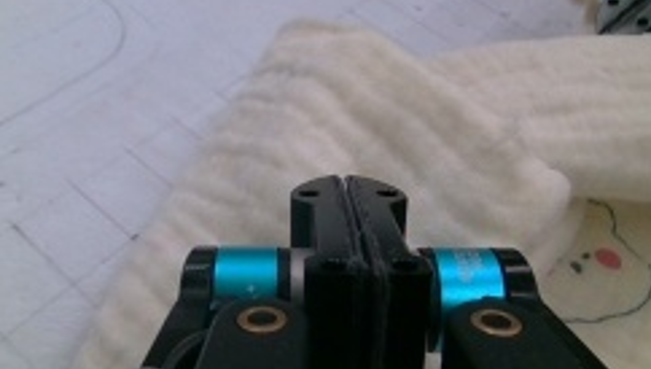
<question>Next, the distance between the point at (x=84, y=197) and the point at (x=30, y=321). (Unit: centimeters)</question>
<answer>3.8 cm</answer>
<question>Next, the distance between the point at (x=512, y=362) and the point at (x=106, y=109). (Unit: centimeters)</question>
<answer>15.2 cm</answer>
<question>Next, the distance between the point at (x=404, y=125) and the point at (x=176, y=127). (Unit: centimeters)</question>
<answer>7.9 cm</answer>
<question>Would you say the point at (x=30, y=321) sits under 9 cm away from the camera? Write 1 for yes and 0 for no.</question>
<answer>0</answer>
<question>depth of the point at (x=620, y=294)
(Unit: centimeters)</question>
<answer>18.4 cm</answer>
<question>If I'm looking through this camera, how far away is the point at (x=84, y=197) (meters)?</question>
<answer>0.157 m</answer>
